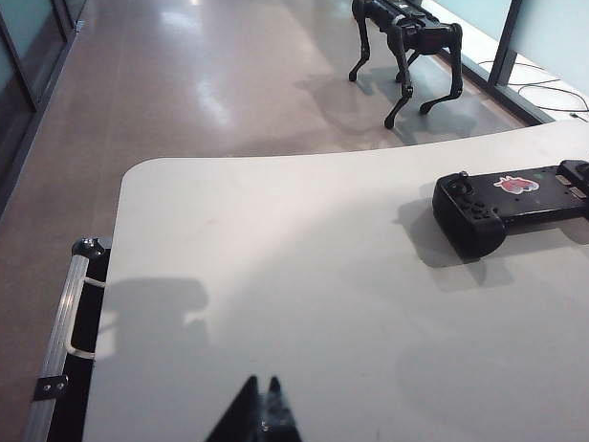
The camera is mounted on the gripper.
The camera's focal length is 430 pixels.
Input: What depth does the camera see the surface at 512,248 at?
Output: I'd estimate 18.5 inches.
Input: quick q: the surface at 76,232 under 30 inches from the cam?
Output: No
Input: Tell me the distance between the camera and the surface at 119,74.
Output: The camera is 98.6 inches from the surface at 119,74.
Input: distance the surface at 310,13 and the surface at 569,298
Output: Straight line: 131.1 inches.
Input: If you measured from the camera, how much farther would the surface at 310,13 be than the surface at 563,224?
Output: Roughly 110.6 inches farther from the camera.
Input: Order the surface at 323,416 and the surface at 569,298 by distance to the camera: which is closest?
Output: I'd say the surface at 323,416.
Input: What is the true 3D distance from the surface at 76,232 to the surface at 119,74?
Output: Roughly 52.4 inches.
